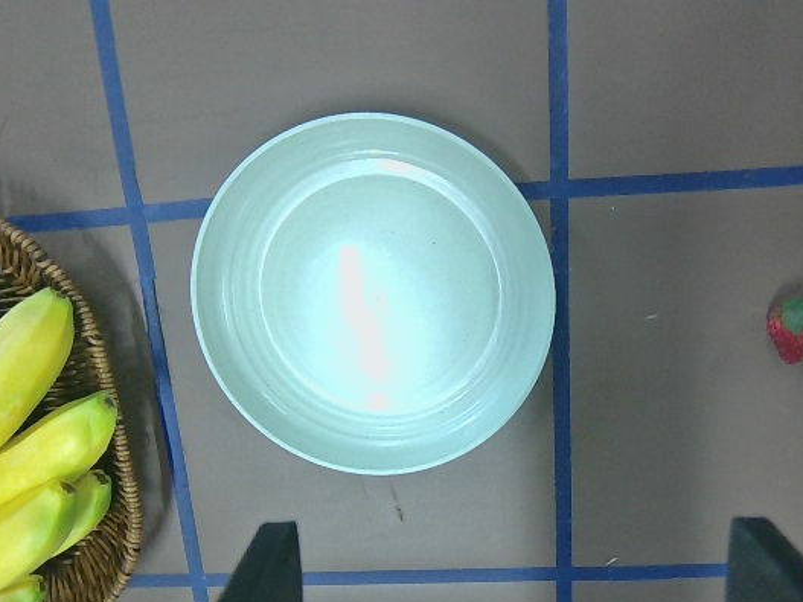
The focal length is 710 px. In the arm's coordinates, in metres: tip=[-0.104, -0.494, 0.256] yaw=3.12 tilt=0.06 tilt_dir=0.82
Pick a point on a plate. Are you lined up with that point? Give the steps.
Plate: pixel (374, 278)
Spot straight below the gripper: (509, 325)
Gap right in the image ≈ -0.075 m
Gap up in the image ≈ 0.026 m
Image right, in the arm's axes = (cos(yaw), sin(yaw)) = (cos(3.12), sin(3.12)) = (-1.000, 0.022)
Image up, in the arm's axes = (-sin(yaw), cos(yaw)) = (-0.022, -1.000)
Move = gap right × image right + gap up × image up = -0.075 × (-1.000, 0.022) + 0.026 × (-0.022, -1.000) = (0.074, -0.028) m
Target = tip + move = (-0.104, -0.494) + (0.074, -0.028) = (-0.030, -0.522) m
Length of the move = √(0.074² + (-0.028)²) = 0.079 m
Lined up (within 0.02 m)? 0.079 ≥ 0.02, so no
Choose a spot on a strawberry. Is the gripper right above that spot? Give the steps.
Strawberry: pixel (800, 323)
Spot straight below the gripper: (509, 325)
Gap right in the image ≈ 0.152 m
Gap up in the image ≈ 0.001 m
Image right, in the arm's axes = (cos(yaw), sin(yaw)) = (cos(3.12), sin(3.12)) = (-1.000, 0.022)
Image up, in the arm's axes = (-sin(yaw), cos(yaw)) = (-0.022, -1.000)
Move = gap right × image right + gap up × image up = 0.152 × (-1.000, 0.022) + 0.001 × (-0.022, -1.000) = (-0.152, 0.002) m
Target = tip + move = (-0.104, -0.494) + (-0.152, 0.002) = (-0.256, -0.492) m
Length of the move = √((-0.152)² + 0.002²) = 0.152 m
Lined up (within 0.02 m)? 0.152 ≥ 0.02, so no
